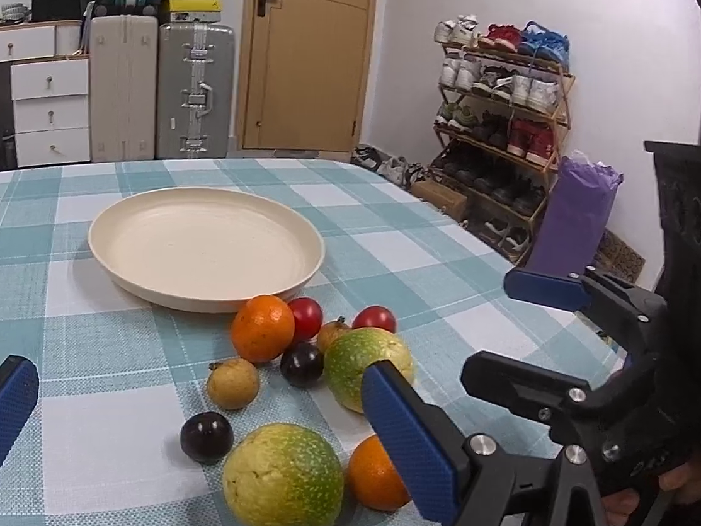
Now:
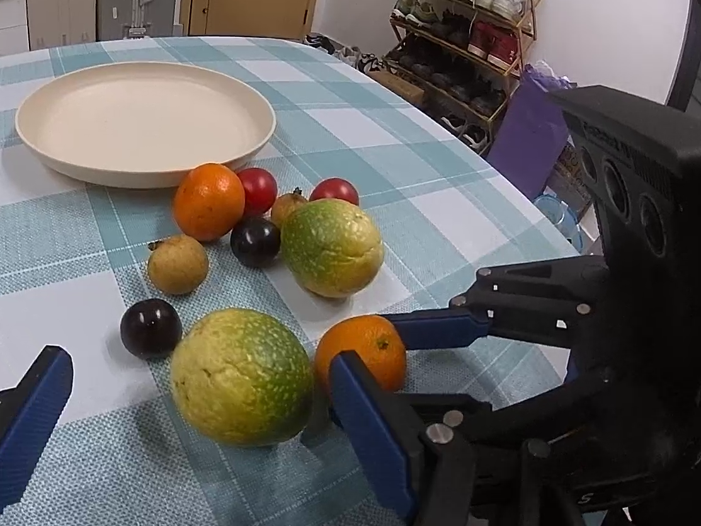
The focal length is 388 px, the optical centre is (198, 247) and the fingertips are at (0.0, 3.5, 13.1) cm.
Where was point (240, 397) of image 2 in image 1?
[282, 494]
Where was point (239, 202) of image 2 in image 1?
[289, 330]
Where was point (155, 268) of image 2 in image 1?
[214, 386]
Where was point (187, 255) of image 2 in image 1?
[242, 376]
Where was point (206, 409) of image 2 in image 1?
[252, 503]
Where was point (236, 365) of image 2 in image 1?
[280, 469]
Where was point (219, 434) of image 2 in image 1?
[261, 524]
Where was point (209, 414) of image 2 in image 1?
[254, 507]
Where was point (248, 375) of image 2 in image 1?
[289, 477]
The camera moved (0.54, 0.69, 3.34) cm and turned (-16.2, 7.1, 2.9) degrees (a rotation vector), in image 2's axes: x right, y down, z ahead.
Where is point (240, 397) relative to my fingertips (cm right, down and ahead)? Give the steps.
In image 1: (282, 494)
Lens distortion: too large to triangulate
Depth ≈ 12.4 cm
Right of the camera ≈ 1.4 cm
Down from the camera ≈ 5.1 cm
From the fingertips = (right, down, depth) - fingertips = (1.4, 5.1, 12.4) - (0.0, 3.5, 13.1) = (1.4, 1.6, -0.7) cm
Between the fingers? maybe
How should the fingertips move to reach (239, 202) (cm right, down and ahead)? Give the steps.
In image 1: (289, 330)
Lens distortion: too large to triangulate
Depth ≈ 23.1 cm
Right of the camera = (x - centre x) · depth / focal length = (239 - 198) · 23.1 / 388 = 2.4 cm
Down from the camera = (y - centre y) · depth / focal length = (202 - 247) · 23.1 / 388 = -2.7 cm
From the fingertips = (right, down, depth) - fingertips = (2.4, -2.7, 23.1) - (0.0, 3.5, 13.1) = (2.4, -6.2, 10.0) cm
Between the fingers? no
